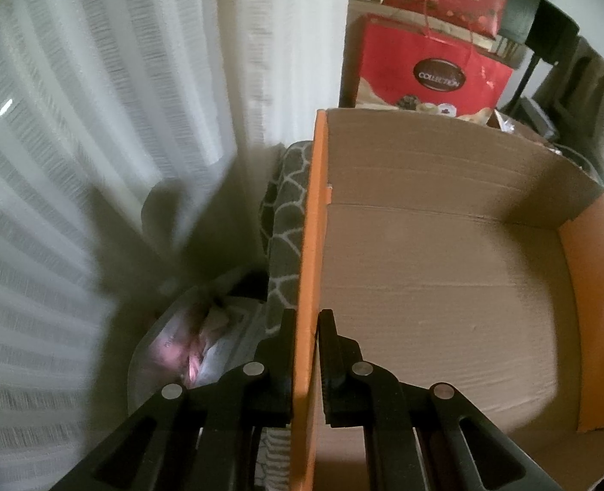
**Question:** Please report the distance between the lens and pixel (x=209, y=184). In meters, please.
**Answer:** Approx. 0.264m.

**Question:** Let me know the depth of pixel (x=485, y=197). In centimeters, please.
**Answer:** Approx. 18.1cm.

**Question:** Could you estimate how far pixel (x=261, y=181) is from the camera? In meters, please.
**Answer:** Approx. 0.289m.

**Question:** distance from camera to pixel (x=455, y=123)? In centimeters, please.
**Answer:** Approx. 13.5cm.

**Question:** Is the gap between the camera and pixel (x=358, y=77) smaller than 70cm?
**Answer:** Yes.

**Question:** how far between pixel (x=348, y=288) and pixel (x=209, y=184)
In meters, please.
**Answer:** Approx. 0.181m.

